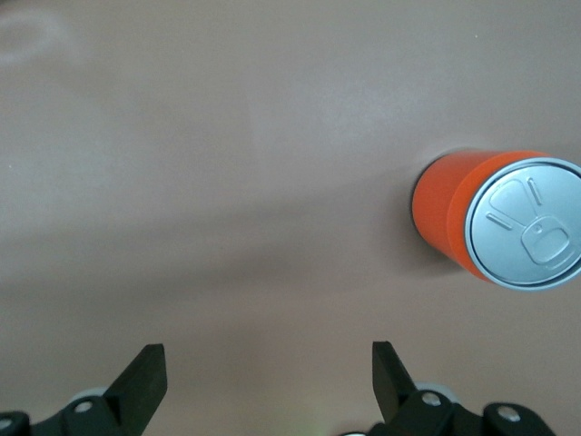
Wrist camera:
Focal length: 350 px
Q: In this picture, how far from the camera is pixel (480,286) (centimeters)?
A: The camera is 64 cm from pixel (480,286).
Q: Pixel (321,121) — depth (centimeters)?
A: 60 cm, roughly.
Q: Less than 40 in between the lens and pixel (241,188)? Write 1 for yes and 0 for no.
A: 1
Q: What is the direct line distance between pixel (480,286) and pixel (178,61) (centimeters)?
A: I'd say 67 cm.
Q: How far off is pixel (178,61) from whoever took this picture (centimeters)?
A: Around 59 cm.
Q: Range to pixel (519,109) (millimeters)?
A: It's roughly 576 mm from the lens.
